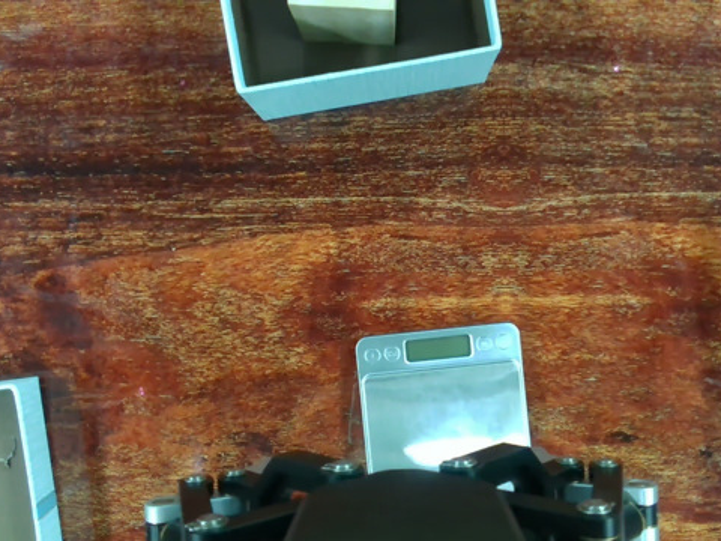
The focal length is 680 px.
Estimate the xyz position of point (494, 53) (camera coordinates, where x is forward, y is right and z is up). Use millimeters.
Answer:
(376, 75, 121)

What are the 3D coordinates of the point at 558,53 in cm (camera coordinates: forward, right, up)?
(43.9, 12.9, 14.2)

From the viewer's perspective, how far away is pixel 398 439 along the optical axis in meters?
0.434

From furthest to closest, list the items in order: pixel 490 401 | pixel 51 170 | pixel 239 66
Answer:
pixel 51 170, pixel 490 401, pixel 239 66

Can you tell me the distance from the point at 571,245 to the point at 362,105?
165 mm

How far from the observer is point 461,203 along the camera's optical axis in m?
0.444

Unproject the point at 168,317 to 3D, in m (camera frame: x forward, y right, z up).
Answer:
(0.455, -0.125, -0.031)

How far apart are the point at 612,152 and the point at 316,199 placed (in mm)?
197

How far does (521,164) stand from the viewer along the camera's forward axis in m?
0.441

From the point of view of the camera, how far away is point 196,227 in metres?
0.454

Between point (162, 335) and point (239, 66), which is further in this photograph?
point (162, 335)

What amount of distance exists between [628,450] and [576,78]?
24.7 cm

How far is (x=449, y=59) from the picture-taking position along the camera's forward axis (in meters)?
0.377

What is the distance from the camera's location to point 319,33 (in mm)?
428

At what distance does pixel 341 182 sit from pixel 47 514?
28.4cm

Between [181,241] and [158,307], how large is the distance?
46mm

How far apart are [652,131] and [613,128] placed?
0.026 meters

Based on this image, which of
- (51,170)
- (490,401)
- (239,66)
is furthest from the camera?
(51,170)

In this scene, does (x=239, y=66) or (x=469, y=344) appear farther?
(x=469, y=344)

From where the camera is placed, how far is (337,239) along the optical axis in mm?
449

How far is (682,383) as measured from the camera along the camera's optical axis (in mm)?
436

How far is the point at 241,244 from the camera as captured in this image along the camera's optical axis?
17.80 inches
